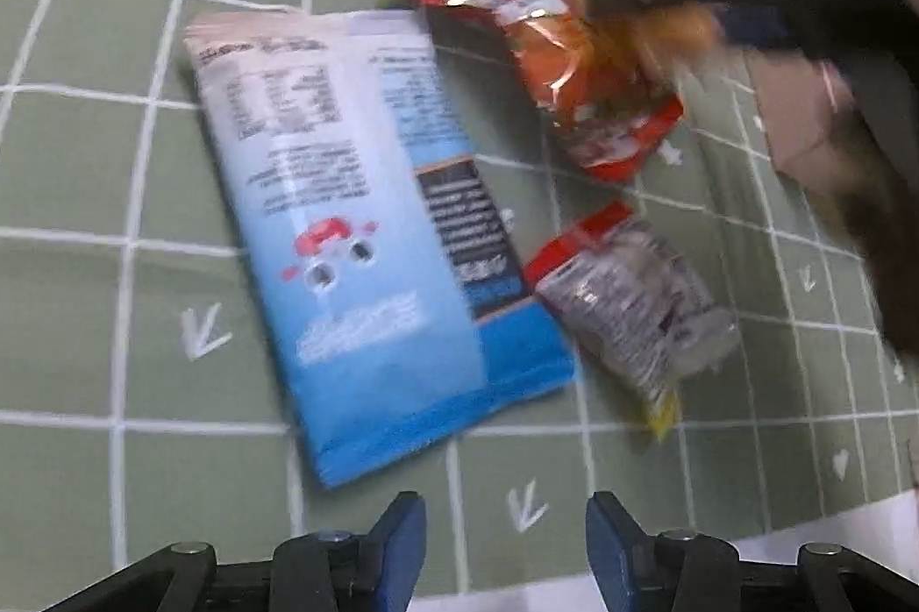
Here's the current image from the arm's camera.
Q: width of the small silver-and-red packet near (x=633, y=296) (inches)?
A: Somewhere near 2.9 inches.
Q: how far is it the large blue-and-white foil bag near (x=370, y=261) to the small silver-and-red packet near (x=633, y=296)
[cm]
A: They're about 10.1 centimetres apart.
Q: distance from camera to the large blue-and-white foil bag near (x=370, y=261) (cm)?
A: 17.7 centimetres or so.
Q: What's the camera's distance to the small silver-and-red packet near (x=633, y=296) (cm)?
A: Roughly 23.3 centimetres from the viewpoint.
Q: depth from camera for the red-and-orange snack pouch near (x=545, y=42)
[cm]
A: Somewhere near 23.5 centimetres.
